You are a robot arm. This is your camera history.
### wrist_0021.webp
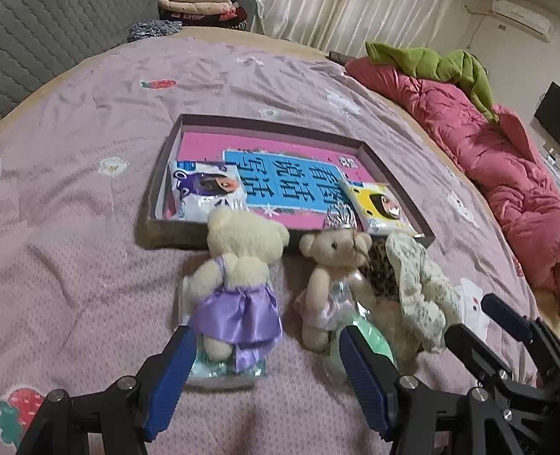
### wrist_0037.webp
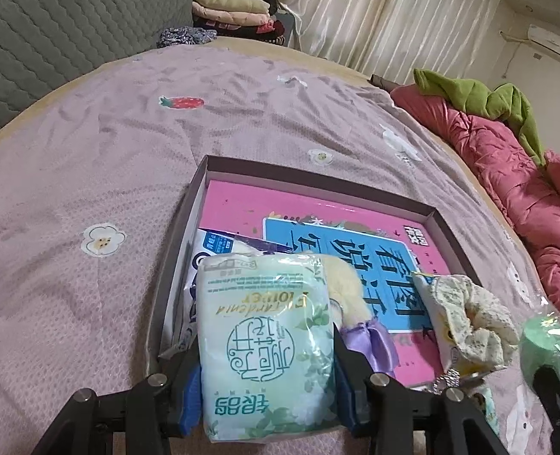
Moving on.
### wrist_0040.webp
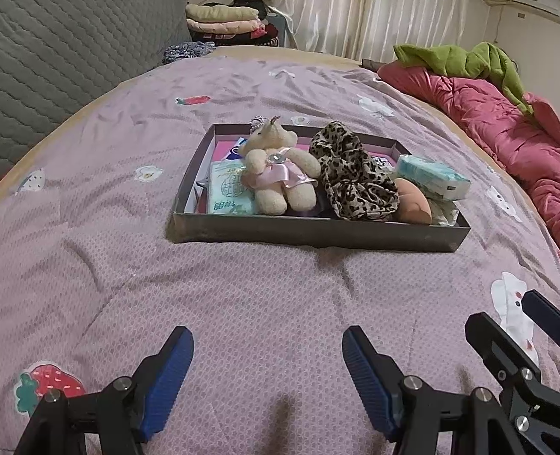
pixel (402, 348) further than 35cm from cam No.
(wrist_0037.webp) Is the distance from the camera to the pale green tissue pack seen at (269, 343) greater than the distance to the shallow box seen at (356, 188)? No.
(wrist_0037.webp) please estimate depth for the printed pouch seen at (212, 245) 18.7cm.
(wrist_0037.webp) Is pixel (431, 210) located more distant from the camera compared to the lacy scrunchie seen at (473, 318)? Yes.
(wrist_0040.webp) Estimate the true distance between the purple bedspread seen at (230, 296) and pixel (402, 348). 14.3cm.
